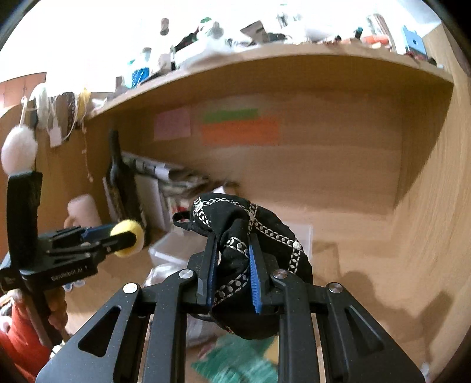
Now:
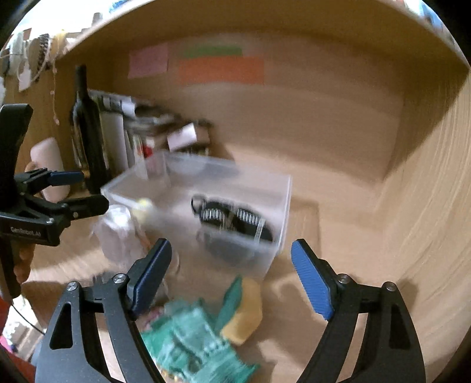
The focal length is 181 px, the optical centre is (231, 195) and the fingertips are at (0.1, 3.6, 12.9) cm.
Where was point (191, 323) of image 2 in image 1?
[240, 351]
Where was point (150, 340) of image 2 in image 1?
[207, 367]
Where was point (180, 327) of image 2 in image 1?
[231, 355]
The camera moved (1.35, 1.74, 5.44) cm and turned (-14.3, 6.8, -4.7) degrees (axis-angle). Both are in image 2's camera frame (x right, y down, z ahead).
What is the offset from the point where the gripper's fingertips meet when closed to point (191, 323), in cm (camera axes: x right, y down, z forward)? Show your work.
Same point in image 1: (240, 351)
Lens distortion: too large to triangulate
Estimated depth ≈ 13.0 cm
Right of the camera ≈ -3.6 cm
Down from the camera ≈ 11.5 cm
From the fingertips = (right, down, depth) - fingertips = (-3.6, 11.5, 13.0) - (0.1, 3.6, 12.9) = (-3.7, 7.9, 0.1) cm
Between the fingers? no
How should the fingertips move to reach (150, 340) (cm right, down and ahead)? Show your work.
Same point in image 1: (207, 367)
Lens distortion: too large to triangulate
Estimated depth ≈ 11.0 cm
Right of the camera ≈ -7.2 cm
Down from the camera ≈ 13.0 cm
From the fingertips = (right, down, depth) - fingertips = (-7.2, 13.0, 11.0) - (0.1, 3.6, 12.9) = (-7.3, 9.4, -1.9) cm
Between the fingers? no
